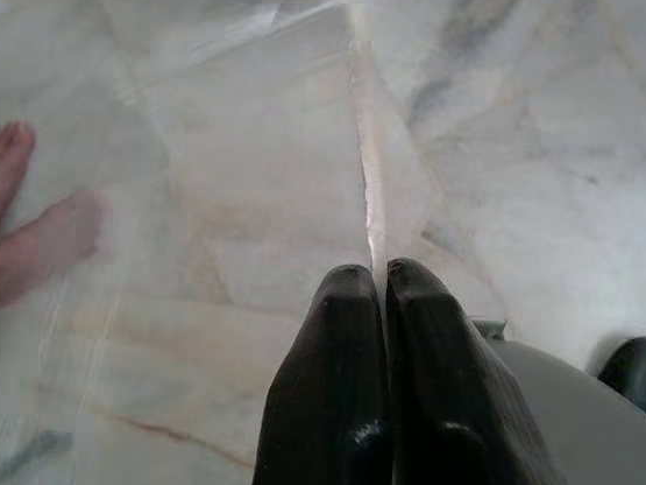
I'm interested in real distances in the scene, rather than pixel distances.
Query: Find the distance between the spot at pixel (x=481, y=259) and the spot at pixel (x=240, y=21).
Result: 50.0 cm
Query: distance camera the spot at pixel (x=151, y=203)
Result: 72.1 cm
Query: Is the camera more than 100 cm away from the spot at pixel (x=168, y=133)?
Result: no
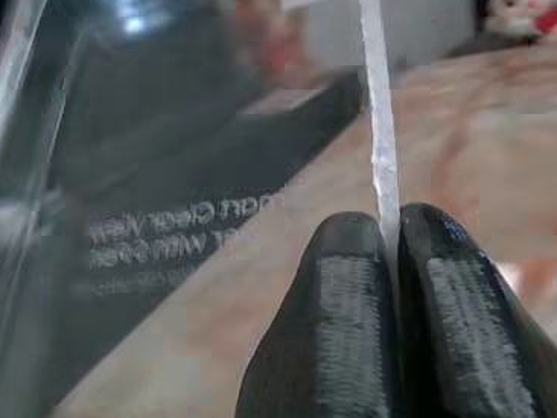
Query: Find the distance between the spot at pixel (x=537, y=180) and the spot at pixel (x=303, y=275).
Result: 42.6 cm
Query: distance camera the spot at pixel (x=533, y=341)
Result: 6.1 cm
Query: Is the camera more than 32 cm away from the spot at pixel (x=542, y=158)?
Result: yes
